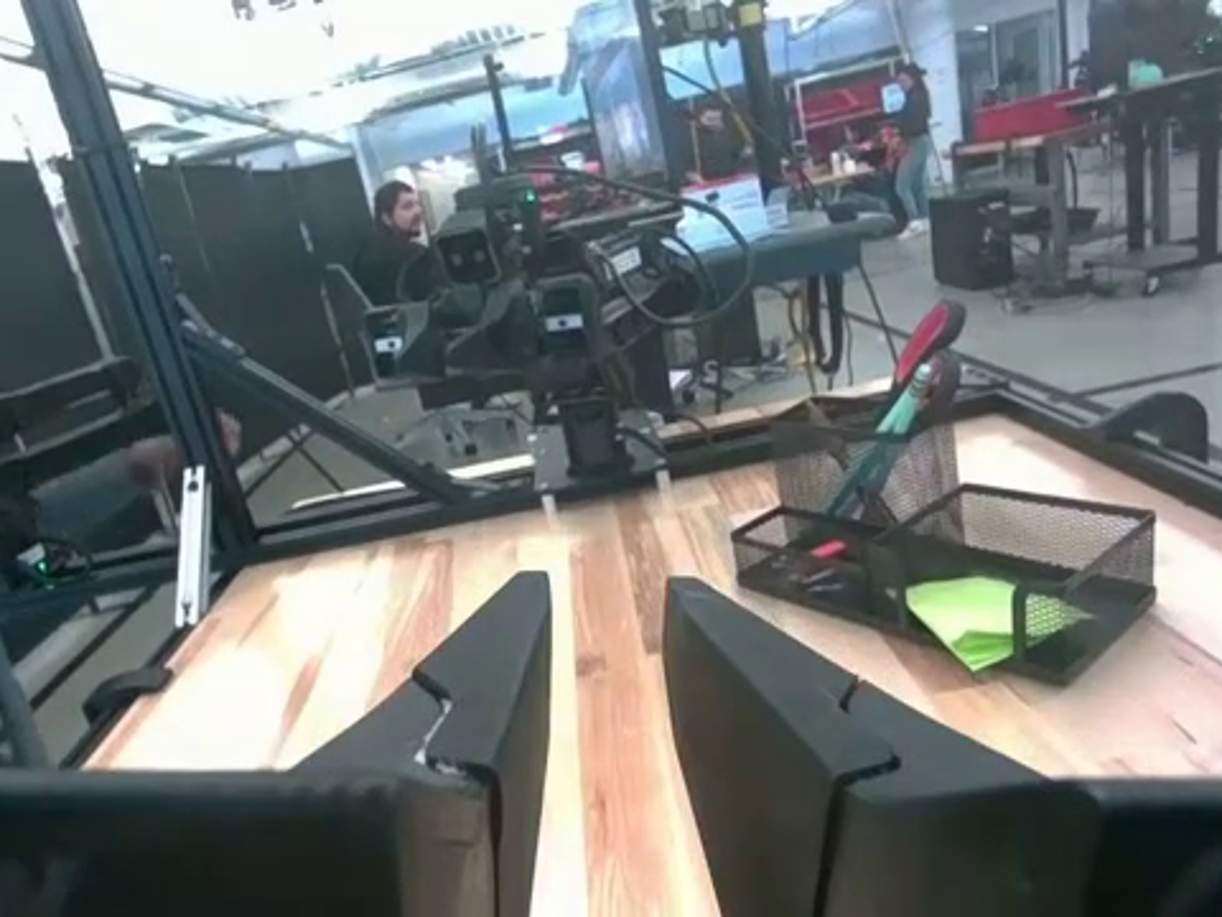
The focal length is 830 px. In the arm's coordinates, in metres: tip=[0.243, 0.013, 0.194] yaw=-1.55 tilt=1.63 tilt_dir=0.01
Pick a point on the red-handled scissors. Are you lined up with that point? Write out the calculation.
Red-handled scissors: at (930, 332)
Where the gripper would land if lowered straight down: below the image
Gap right in the image ≈ 0.217 m
Gap up in the image ≈ 0.381 m
Image right, in the arm's axes = (cos(yaw), sin(yaw)) = (cos(-1.55), sin(-1.55)) = (0.021, -1.000)
Image up, in the arm's axes = (-sin(yaw), cos(yaw)) = (1.000, 0.021)
Move = gap right × image right + gap up × image up = 0.217 × (0.021, -1.000) + 0.381 × (1.000, 0.021) = (0.386, -0.209) m
New position = tip + move = (0.243, 0.013) + (0.386, -0.209) = (0.629, -0.196) m
Length of the move = √(0.386² + (-0.209)²) = 0.439 m
Lined up (within 0.02 m)? 0.439 ≥ 0.02, so no
